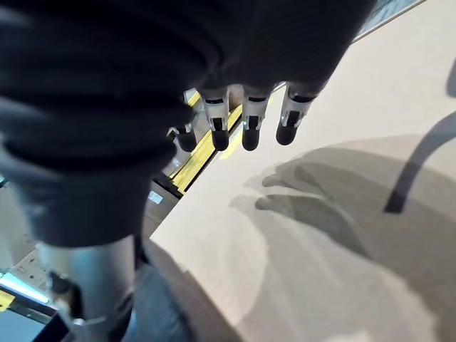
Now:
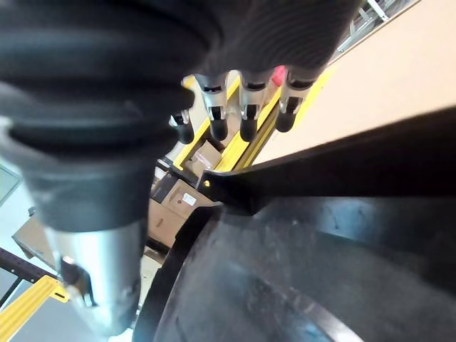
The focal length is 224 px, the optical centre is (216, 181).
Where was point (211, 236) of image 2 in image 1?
hidden
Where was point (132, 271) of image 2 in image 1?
on the gripper
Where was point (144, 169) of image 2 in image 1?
on the gripper
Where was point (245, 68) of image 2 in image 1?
on the gripper
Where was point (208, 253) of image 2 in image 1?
hidden
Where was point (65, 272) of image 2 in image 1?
on the gripper
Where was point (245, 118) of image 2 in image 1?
on the gripper
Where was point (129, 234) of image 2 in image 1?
on the gripper
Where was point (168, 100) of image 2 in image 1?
on the gripper
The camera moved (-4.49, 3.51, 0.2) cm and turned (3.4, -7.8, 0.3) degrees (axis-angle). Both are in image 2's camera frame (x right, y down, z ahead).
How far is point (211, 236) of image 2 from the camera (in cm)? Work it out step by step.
In image 1: hidden, so can't triangulate
Estimated depth ~ 19.9 cm
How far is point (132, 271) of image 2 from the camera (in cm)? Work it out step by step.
In image 1: it moves with the camera, so can't triangulate
Estimated depth ~ 8.9 cm
